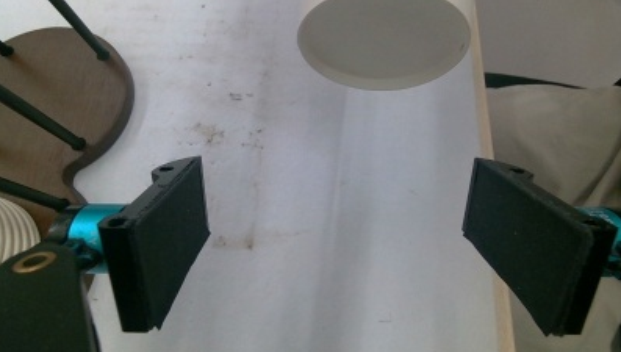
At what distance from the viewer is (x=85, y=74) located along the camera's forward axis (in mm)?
217

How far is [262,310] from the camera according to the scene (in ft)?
0.608

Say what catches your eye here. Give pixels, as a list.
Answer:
- flowered paper cup (384,36)

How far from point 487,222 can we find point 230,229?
0.469 ft

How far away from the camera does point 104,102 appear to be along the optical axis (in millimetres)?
211

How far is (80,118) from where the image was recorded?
207 millimetres

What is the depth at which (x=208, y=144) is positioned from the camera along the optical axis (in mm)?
216

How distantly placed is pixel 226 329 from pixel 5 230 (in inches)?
4.67

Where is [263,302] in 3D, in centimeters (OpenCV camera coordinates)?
(-2.6, 7.0, 18.7)

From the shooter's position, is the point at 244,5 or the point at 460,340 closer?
the point at 460,340

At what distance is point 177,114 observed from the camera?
0.728 feet

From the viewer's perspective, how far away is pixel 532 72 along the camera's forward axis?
961mm

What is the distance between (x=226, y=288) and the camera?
18.8 cm

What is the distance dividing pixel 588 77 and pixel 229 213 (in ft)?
3.810

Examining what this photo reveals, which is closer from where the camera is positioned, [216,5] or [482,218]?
[482,218]

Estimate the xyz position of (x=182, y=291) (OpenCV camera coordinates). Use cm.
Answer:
(-7.1, 6.4, 18.7)

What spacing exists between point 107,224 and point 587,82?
1233mm

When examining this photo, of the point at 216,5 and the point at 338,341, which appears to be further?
the point at 216,5
